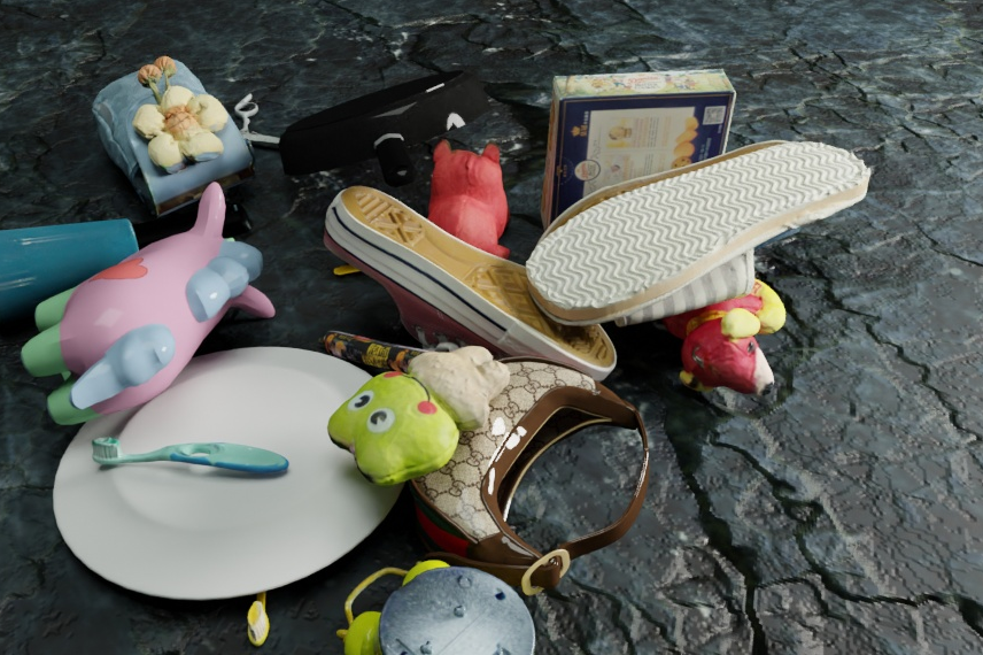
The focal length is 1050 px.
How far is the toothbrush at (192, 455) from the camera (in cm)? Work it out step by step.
Opposite edges: (92, 451), (288, 460)
True size parallel to the image plane ≈ 12.7 cm
Size in the image = √((288 - 92)² + (460 - 451)²) = 196 px
Distance = focal length · true size / size in the image = 1050 · 12.7 / 196 = 68.0 cm
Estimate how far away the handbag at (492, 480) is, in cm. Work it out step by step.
Opposite edges: (590, 377), (446, 562)
True size parallel to the image plane ≈ 14.7 cm
Size in the image = √((590 - 446)² + (562 - 377)²) = 234 px
Distance = focal length · true size / size in the image = 1050 · 14.7 / 234 = 66.0 cm
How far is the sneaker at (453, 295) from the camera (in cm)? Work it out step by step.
Opposite edges: (324, 219), (611, 372)
True size parallel to the image plane ≈ 24.4 cm
Size in the image = √((611 - 324)² + (372 - 219)²) = 325 px
Distance = focal length · true size / size in the image = 1050 · 24.4 / 325 = 78.8 cm
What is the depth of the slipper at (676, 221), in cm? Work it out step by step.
Opposite edges: (526, 280), (871, 178)
True size parallel to the image plane ≈ 26.4 cm
Size in the image = √((871 - 526)² + (280 - 178)²) = 360 px
Distance = focal length · true size / size in the image = 1050 · 26.4 / 360 = 77.0 cm
